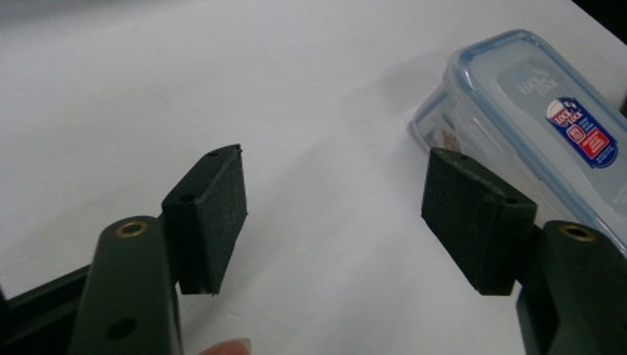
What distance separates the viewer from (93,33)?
15.4 centimetres

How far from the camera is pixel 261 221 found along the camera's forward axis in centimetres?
13.8

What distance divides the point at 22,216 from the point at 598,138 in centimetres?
24.7

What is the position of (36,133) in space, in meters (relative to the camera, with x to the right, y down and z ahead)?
(-0.109, -0.017, 0.125)

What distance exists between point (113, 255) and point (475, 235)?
0.083 metres

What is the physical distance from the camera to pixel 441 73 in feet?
0.760

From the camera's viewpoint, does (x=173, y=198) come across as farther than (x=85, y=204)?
No

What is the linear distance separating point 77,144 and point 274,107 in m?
0.088

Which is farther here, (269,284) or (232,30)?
(232,30)

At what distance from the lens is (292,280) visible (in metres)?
0.131

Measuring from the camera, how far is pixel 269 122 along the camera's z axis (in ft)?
0.538

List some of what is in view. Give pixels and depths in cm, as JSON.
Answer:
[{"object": "container", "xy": [533, 133], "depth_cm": 14.2}]

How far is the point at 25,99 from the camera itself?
12.9cm

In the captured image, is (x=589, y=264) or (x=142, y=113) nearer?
(x=589, y=264)

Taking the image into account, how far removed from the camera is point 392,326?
13.6 centimetres

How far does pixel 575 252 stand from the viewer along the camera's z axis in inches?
2.53

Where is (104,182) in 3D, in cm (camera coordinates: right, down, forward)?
(-8.2, 0.2, 12.5)

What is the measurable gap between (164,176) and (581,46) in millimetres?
423
